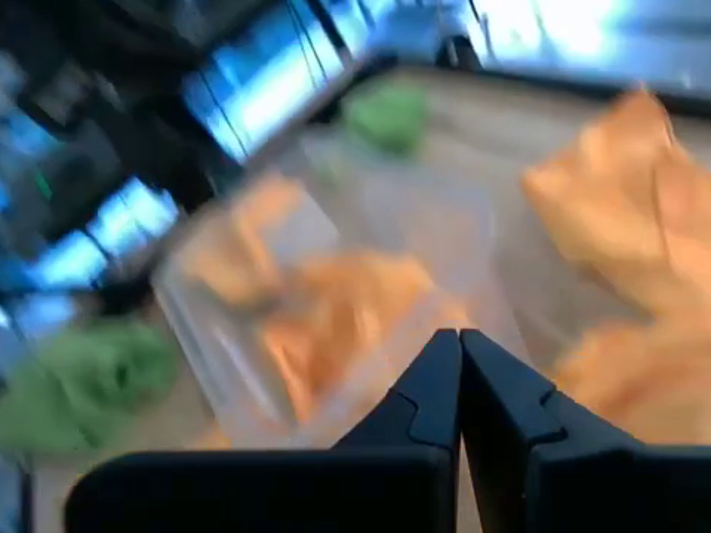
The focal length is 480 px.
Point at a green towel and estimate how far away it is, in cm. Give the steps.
Position in the image: (101, 370)
Edges: (41, 344), (117, 433)
Size in pixels = sqrt((117 - 41)^2 + (433 - 344)^2) = 117 px
Actual size ≈ 13.6 cm
Distance = focal length * actual size / size in pixels = 480 * 13.6 / 117 = 55.8 cm
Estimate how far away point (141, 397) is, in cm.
54.9
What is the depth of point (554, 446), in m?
0.058
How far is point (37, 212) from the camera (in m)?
0.962
